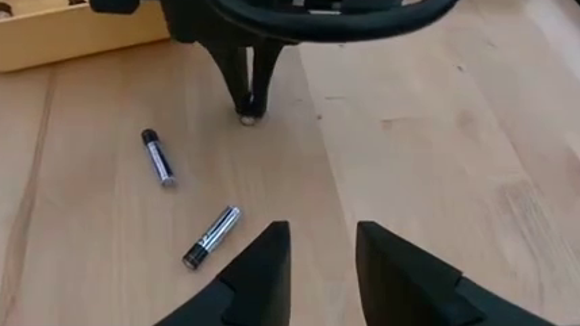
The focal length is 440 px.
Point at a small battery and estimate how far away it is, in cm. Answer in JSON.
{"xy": [210, 240], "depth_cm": 25.2}
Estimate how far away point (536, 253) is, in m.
0.274
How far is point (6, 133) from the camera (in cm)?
28.9
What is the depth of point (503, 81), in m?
0.364
